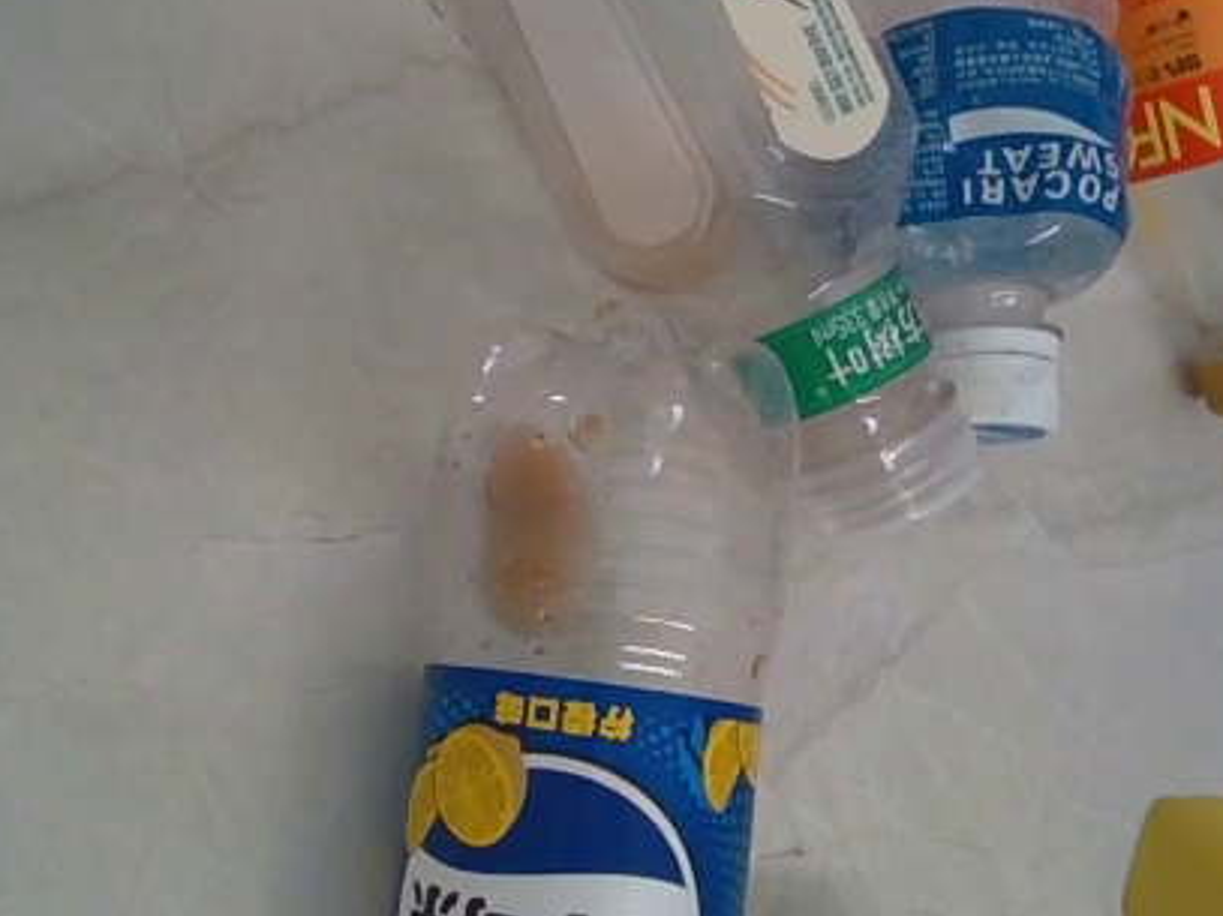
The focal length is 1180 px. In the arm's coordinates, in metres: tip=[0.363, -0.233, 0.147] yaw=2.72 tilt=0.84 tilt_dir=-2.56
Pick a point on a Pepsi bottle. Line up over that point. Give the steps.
Pepsi bottle: pixel (569, 881)
Going straight down, the gripper lands at: (152, 772)
Offset right in the picture ≈ 0.046 m
Offset up in the picture ≈ -0.014 m
Picture right, in the arm's axes = (cos(yaw), sin(yaw)) = (cos(2.72), sin(2.72)) = (-0.912, 0.409)
Picture up, in the arm's axes = (-sin(yaw), cos(yaw)) = (-0.409, -0.912)
Move = offset right × picture right + offset up × picture up = 0.046 × (-0.912, 0.409) + (-0.014) × (-0.409, -0.912) = (-0.036, 0.032) m
Goal = tip + move = (0.363, -0.233) + (-0.036, 0.032) = (0.327, -0.201) m
Distance to move = √((-0.036)² + 0.032²) = 0.048 m
Lined up before moving (within 0.02 m)? 0.048 ≥ 0.02, so no
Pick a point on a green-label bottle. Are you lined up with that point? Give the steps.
Green-label bottle: pixel (860, 370)
Going straight down, the gripper lands at: (152, 772)
Offset right in the picture ≈ 0.117 m
Offset up in the picture ≈ 0.073 m
Picture right, in the arm's axes = (cos(yaw), sin(yaw)) = (cos(2.72), sin(2.72)) = (-0.912, 0.409)
Picture up, in the arm's axes = (-sin(yaw), cos(yaw)) = (-0.409, -0.912)
Move = offset right × picture right + offset up × picture up = 0.117 × (-0.912, 0.409) + 0.073 × (-0.409, -0.912) = (-0.137, -0.019) m
Goal = tip + move = (0.363, -0.233) + (-0.137, -0.019) = (0.226, -0.252) m
Distance to move = √((-0.137)² + (-0.019)²) = 0.138 m
Lined up (within 0.02 m)? 0.138 ≥ 0.02, so no
